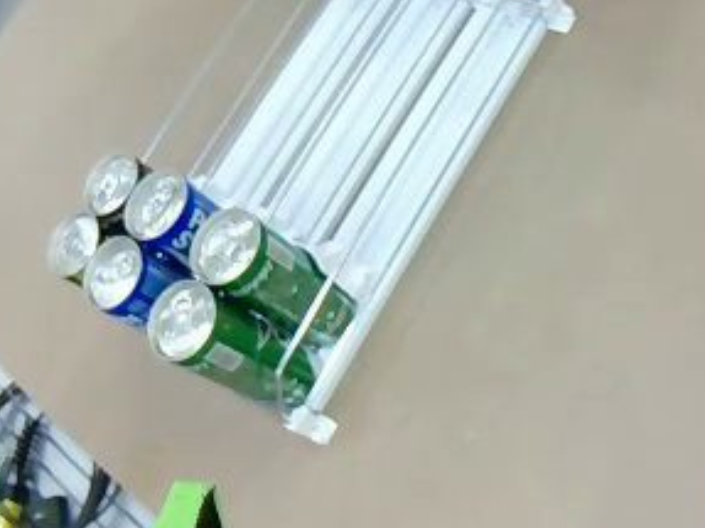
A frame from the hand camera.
Input: Is the camera more than 400 mm away from the point at (52, 259)? Write 1 for yes and 0 for no.
Output: 1
Input: Is the camera more than 500 mm away from the point at (28, 497)? Write 1 for yes and 0 for no.
Output: 1
Input: Is the camera more than 1100 mm away from the point at (151, 438)? Write 1 for yes and 0 for no.
Output: 0
Input: Is the camera more than 1500 mm away from the point at (128, 480)? Write 1 for yes and 0 for no.
Output: 0
Input: Is the camera more than 300 mm away from the point at (487, 182)? Write 1 for yes and 0 for no.
Output: 1
